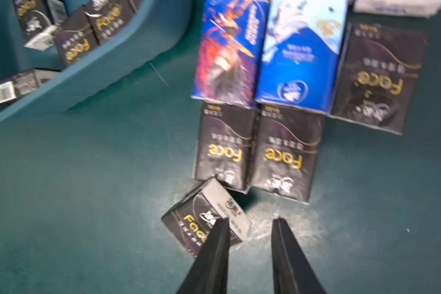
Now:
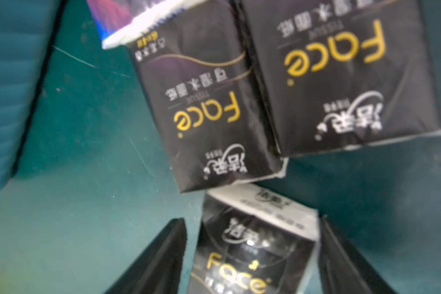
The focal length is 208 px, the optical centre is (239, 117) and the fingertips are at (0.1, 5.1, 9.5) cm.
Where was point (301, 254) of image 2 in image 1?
[233, 242]
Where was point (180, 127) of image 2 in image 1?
[211, 151]
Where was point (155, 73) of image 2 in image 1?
[210, 123]
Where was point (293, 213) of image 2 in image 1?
[240, 221]
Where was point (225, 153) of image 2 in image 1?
[225, 172]
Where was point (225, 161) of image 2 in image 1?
[224, 175]
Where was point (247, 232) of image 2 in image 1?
[213, 219]
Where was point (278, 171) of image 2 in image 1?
[243, 190]
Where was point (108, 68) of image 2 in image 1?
[176, 91]
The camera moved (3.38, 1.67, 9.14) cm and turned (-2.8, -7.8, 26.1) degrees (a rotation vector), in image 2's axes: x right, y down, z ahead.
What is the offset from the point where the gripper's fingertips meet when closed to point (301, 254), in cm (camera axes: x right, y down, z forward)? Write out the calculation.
Same point in image 1: (233, 242)
Lens distortion: small, but non-square pixels can throw off triangulation
Depth ≈ 8.0 cm
Right of the camera ≈ 2.4 cm
Down from the camera ≈ 4.9 cm
Offset = (right, down, depth) - fingertips = (2.4, 4.9, 8.0) - (0.1, 5.1, 9.5) = (2.3, -0.2, -1.5) cm
Between the fingers? maybe
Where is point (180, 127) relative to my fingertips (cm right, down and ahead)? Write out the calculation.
Same point in image 1: (211, 151)
Lens distortion: small
With the camera's turn undone = (211, 151) rotated by (2.8, 7.8, -26.1) degrees = (254, 143)
Parallax in x = 254 - 180 = 74 px
Pixels from centre = 254 - 239 = 15 px
Depth = (focal length × move right - pixels from centre × move ahead) / parallax = (208 × 3.38 - 15 × 9.14) / 74 = (703.04 - 137.1) / 74 = 565.94 / 74 = 7.6 cm
Right of the camera = (x - centre x) × depth / focal length = (180 - 239) × 7.6 / 208 = -2.2 cm
Down from the camera = (y - centre y) × depth / focal length = (127 - 117) × 7.6 / 208 = 0.4 cm
Offset = (right, down, depth) - fingertips = (-2.2, 0.4, 7.6) - (0.1, 5.1, 9.5) = (-2.3, -4.7, -1.9) cm
Between the fingers? no
